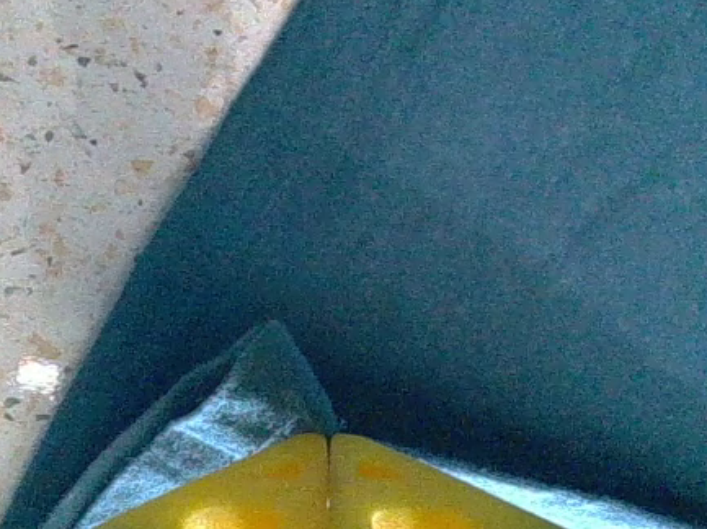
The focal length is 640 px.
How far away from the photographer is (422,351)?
0.524 ft

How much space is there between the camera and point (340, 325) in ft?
0.493

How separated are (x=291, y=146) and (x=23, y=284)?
6.2cm

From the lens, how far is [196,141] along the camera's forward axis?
12.6 centimetres

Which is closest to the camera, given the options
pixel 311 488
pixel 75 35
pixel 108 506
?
pixel 311 488

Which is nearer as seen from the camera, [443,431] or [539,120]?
[539,120]

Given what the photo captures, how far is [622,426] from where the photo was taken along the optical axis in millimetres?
189

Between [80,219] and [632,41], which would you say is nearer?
[80,219]

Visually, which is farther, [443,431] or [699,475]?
[699,475]

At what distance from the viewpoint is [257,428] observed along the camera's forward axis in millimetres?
134

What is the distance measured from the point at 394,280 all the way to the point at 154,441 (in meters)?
0.064

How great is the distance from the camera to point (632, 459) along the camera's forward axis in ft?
0.638

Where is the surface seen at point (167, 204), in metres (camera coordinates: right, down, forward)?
(-0.038, -0.012, 0.129)

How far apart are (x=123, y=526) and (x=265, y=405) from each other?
0.219ft

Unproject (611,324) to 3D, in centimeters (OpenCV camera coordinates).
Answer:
(6.9, 1.6, 17.5)

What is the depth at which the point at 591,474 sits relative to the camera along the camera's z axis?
191mm

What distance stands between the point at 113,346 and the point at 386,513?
86mm

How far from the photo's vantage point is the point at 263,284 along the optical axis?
0.463 feet

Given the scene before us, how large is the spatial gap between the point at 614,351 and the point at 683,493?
0.209ft

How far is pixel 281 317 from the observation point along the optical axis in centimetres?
14.5

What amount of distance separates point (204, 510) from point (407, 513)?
0.022 metres

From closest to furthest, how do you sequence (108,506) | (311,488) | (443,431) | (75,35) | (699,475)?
1. (311,488)
2. (75,35)
3. (108,506)
4. (443,431)
5. (699,475)

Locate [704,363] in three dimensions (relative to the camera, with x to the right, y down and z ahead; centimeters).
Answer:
(10.2, 2.8, 19.0)
